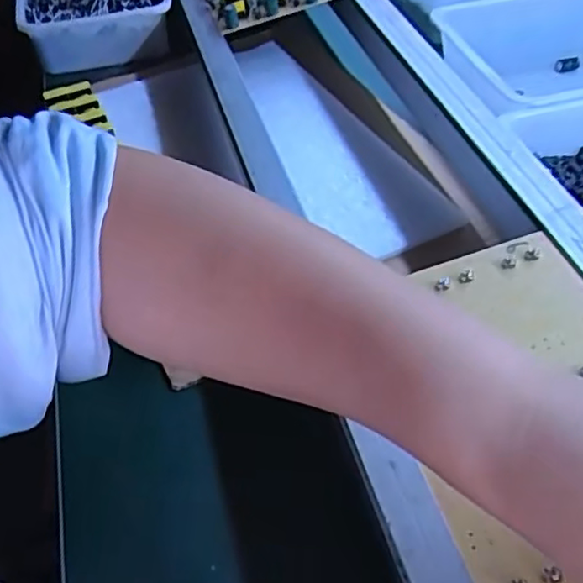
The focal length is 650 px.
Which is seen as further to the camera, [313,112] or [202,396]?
[313,112]

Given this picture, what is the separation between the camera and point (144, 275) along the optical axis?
22.3cm

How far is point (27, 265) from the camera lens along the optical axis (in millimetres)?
223

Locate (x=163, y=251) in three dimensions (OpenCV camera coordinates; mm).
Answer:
(-45, -14, 225)

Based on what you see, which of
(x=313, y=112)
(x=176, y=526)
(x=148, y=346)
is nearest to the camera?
(x=148, y=346)

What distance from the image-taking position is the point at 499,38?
0.556 meters

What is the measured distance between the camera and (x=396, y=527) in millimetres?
253

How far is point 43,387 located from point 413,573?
15.5 centimetres

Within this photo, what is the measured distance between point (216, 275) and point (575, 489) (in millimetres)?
124

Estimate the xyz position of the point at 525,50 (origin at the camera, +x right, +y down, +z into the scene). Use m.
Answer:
(0.200, -0.207, 0.567)

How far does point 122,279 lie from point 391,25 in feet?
1.132

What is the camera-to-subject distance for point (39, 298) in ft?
0.763

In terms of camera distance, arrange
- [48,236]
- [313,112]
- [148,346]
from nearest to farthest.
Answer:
[48,236] < [148,346] < [313,112]

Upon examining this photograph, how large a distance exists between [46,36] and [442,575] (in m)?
0.542

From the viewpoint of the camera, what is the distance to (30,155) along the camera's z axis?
0.229m

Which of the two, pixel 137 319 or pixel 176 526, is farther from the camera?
pixel 176 526

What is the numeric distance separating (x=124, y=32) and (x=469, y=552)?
53.4 centimetres

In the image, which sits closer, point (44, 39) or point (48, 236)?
point (48, 236)

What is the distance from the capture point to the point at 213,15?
55.0cm

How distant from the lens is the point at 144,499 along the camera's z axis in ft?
1.091

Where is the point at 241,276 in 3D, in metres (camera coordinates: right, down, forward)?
(-0.017, -0.005, 0.218)

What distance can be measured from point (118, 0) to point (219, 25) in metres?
0.139

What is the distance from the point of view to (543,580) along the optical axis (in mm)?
236
